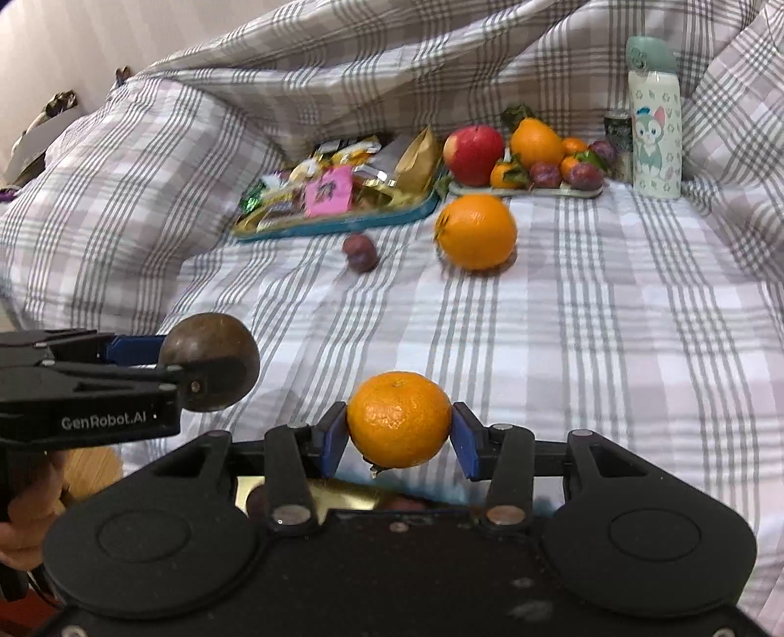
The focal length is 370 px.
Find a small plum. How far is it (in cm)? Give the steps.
Position in the image: (360, 253)
Edges: (352, 234), (368, 272)
Apparent span = √((368 - 352)² + (272 - 234)²) = 41 px
Actual span ≈ 4.2 cm
Distance from the camera = focal length · actual span / apparent span = 370 · 4.2 / 41 = 37.9 cm
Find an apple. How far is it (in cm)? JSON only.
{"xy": [474, 155], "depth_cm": 39.1}
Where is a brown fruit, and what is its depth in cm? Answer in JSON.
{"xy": [211, 360], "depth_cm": 18.0}
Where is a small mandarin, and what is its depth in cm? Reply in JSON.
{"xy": [400, 419], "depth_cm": 12.6}
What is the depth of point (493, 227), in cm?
29.2
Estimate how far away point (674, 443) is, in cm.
17.2
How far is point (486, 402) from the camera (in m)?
0.238
